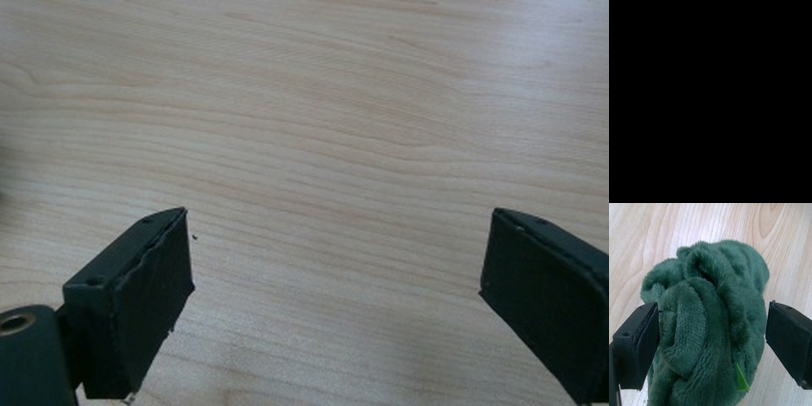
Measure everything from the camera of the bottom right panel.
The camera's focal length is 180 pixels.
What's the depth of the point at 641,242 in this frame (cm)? about 20 cm
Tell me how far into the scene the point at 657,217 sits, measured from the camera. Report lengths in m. about 0.21 m
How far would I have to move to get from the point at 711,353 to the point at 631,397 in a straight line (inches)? about 5 in
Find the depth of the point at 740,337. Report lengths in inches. about 4 in
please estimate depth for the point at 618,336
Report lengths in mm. about 65 mm
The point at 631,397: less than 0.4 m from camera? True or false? true
